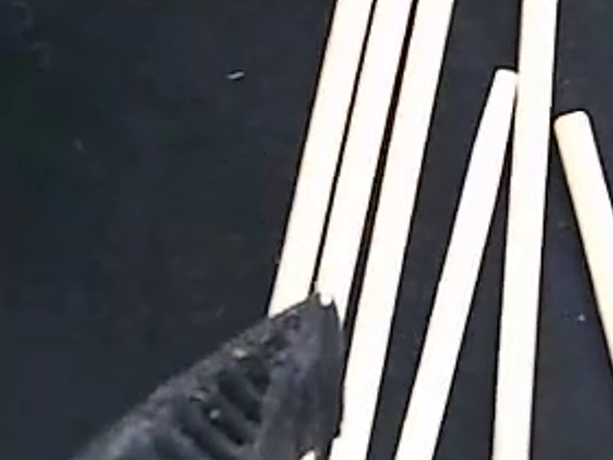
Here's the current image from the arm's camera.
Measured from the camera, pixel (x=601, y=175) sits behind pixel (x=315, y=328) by 4 cm.
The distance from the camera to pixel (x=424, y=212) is 17 cm.
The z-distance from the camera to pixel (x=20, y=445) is 17 cm.
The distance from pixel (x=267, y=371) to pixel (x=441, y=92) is 7 cm.
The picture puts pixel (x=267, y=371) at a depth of 12 cm.
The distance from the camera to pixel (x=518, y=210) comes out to 16 cm.
